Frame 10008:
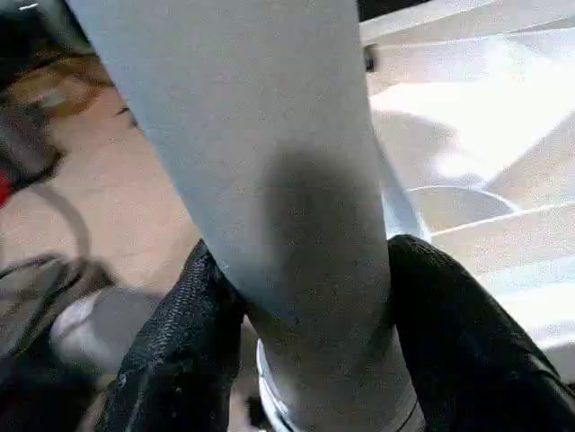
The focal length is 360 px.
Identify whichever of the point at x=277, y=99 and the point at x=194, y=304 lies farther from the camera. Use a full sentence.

Comparing the point at x=277, y=99 with the point at x=194, y=304, the object at greater depth is the point at x=194, y=304.

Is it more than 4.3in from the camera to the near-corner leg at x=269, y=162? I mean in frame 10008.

No

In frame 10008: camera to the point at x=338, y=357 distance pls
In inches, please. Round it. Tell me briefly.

The point at x=338, y=357 lies at roughly 3in from the camera.

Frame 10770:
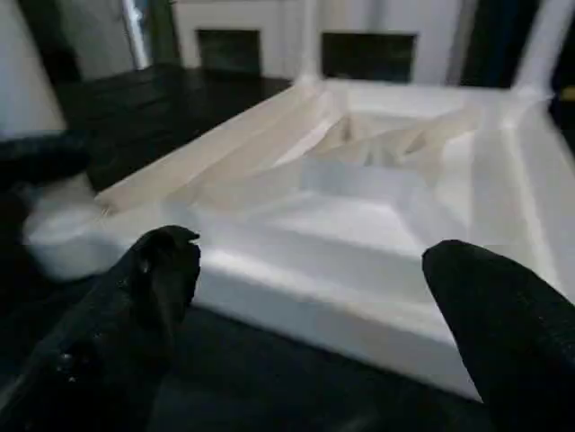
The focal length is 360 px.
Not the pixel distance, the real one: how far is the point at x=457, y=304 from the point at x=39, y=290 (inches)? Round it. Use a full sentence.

The 3D distance between the point at x=457, y=304 and the point at x=39, y=290 comes to 11in.

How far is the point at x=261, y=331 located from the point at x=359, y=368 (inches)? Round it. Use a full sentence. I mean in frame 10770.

The straight-line distance between the point at x=261, y=331 and the point at x=359, y=368 is 2in.

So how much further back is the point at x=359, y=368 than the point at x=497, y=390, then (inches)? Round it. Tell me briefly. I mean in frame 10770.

Depth-wise, the point at x=359, y=368 exceeds the point at x=497, y=390 by 5in.

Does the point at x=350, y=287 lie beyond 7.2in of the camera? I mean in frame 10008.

No

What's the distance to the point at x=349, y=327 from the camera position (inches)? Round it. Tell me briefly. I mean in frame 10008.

The point at x=349, y=327 is at a depth of 3in.

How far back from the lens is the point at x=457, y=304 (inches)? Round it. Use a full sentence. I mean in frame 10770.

Relative to the camera, the point at x=457, y=304 sits at a depth of 3in.

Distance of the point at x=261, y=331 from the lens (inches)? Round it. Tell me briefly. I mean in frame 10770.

The point at x=261, y=331 sits 8in from the camera.

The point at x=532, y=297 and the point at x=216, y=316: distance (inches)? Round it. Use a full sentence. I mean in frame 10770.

The direct distance between the point at x=532, y=297 and the point at x=216, y=316 works out to 7in.

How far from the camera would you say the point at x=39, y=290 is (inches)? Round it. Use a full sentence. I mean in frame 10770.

The distance from the camera to the point at x=39, y=290 is 10in.

